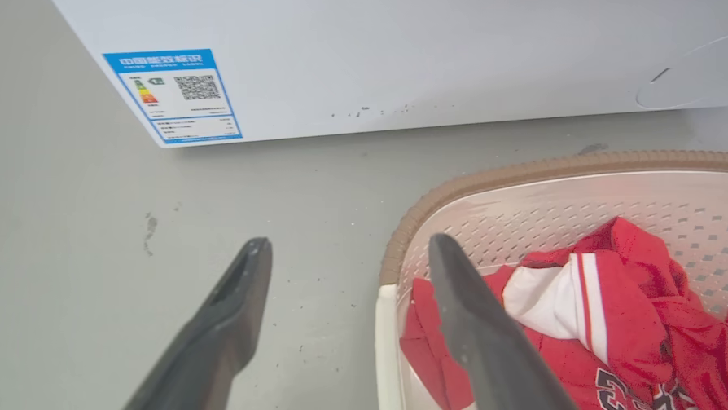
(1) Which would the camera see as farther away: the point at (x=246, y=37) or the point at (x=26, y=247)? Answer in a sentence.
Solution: The more distant is the point at (x=26, y=247).
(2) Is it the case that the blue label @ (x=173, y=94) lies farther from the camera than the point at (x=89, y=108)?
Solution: No
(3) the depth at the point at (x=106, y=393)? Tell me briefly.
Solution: Approximately 308 mm.
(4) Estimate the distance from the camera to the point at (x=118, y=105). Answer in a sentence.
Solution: Its depth is about 414 mm.
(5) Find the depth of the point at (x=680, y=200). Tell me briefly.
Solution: 274 mm from the camera.
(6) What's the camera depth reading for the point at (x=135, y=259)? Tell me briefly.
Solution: Depth: 353 mm.
